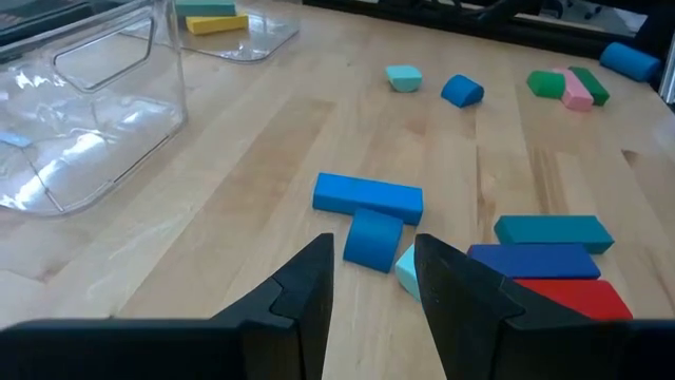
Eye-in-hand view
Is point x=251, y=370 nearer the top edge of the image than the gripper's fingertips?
no
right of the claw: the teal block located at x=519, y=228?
yes
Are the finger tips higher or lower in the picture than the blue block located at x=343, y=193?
lower
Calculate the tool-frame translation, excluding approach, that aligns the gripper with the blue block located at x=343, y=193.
left: 0.8 centimeters, down: 2.4 centimeters
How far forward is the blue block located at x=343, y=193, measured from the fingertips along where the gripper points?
12.3 centimeters
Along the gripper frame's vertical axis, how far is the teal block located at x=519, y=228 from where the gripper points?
down: 4.2 centimeters
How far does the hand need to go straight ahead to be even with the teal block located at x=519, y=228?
10.6 centimeters
